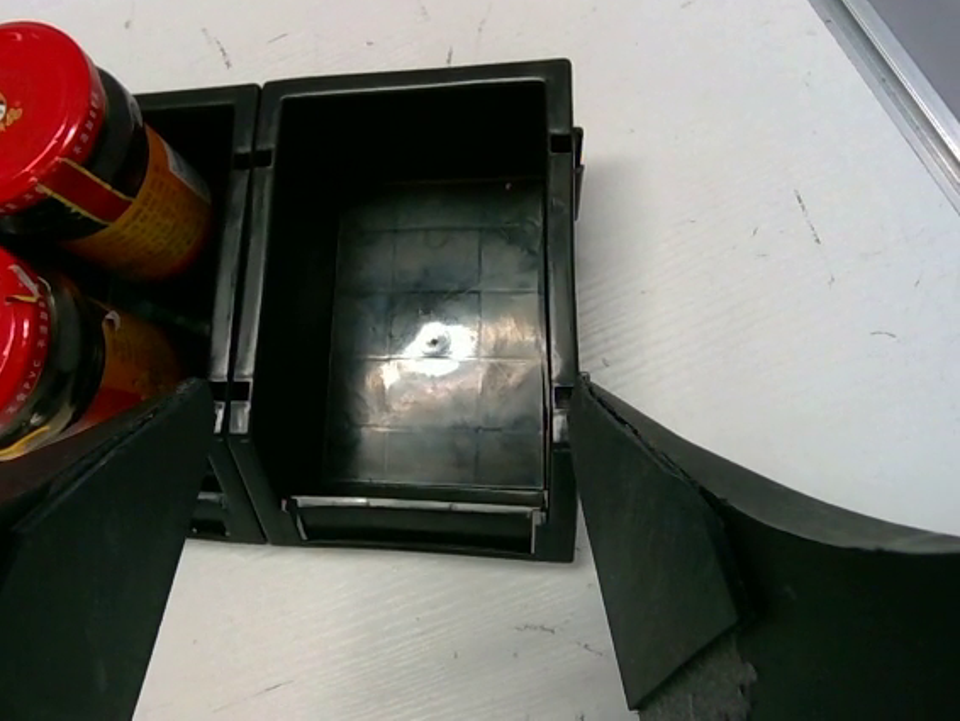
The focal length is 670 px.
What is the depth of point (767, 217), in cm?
29.2
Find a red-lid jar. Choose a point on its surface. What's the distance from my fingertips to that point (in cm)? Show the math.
Where the fingertips would meet: at (389, 398), depth ≈ 14.9 cm
Red-lid jar: at (27, 136), depth ≈ 20.3 cm
Ahead = object depth − fingertip depth = 20.3 − 14.9 = 5.4 cm
Right of the fingertips ≈ -11.4 cm
Down from the fingertips ≈ -7.4 cm
Total distance = √(ahead² + right² + down²) = √(5.4² + (-11.4)² + (-7.4)²) = 14.6 cm
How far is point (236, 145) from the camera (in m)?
0.257
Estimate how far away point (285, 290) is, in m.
0.259
